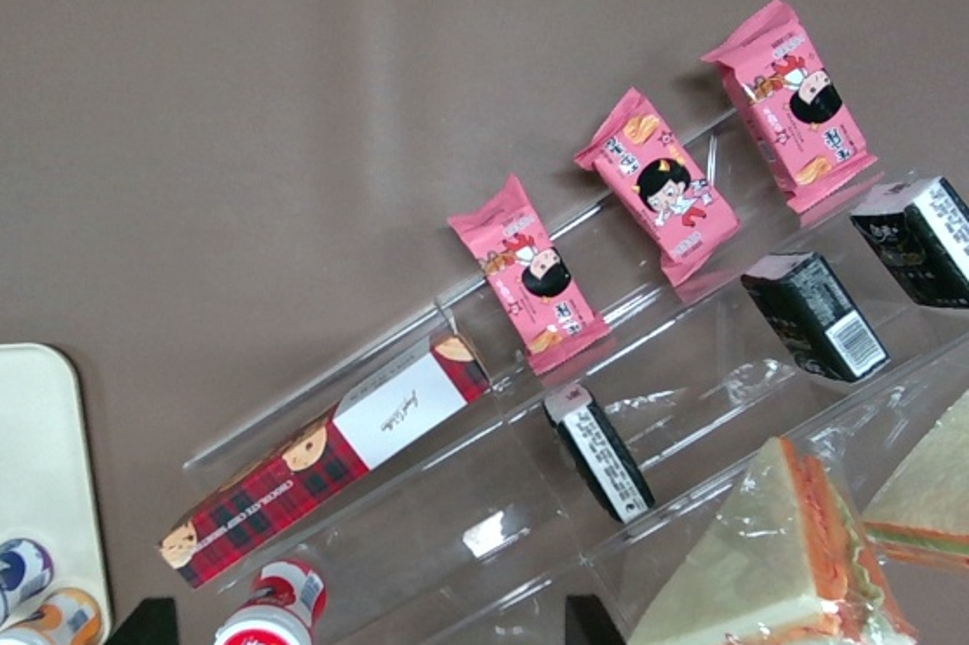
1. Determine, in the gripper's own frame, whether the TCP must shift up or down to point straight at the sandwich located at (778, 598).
down
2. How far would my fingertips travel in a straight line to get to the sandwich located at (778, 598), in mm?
around 210 millimetres
